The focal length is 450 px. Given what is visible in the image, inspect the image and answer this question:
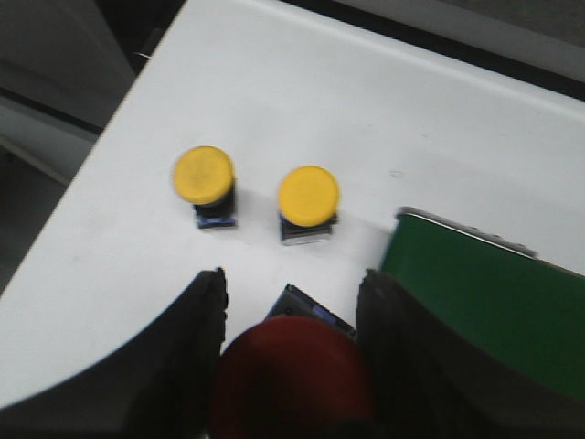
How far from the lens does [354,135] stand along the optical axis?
14.22 inches

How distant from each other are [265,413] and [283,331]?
0.018m

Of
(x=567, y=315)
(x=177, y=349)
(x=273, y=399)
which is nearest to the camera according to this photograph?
(x=177, y=349)

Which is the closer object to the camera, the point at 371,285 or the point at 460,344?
the point at 460,344

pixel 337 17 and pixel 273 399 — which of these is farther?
pixel 337 17

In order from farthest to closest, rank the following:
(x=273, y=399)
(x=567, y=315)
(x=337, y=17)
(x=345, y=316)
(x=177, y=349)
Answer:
(x=337, y=17) > (x=345, y=316) > (x=567, y=315) > (x=273, y=399) > (x=177, y=349)

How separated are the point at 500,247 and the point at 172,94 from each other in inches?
10.73

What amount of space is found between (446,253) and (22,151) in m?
0.919

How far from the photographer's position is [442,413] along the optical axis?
73mm

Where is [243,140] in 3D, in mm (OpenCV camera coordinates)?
(-40, -47, 361)

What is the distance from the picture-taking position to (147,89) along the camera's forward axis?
37.5cm

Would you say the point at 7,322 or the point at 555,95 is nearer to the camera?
the point at 7,322

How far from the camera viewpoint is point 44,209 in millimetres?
1117

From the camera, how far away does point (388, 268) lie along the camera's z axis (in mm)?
263

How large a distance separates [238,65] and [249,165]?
0.092m

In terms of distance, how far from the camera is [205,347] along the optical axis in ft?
0.333

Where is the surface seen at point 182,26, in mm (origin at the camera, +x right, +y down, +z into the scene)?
(-97, -151, 395)

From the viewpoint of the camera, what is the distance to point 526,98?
36.9 cm

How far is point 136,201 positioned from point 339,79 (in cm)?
19.2

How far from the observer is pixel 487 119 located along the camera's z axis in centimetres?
36.4

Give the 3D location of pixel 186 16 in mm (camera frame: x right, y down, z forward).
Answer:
(-94, -161, 398)

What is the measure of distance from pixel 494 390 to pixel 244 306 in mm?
264

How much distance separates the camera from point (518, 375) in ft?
0.245
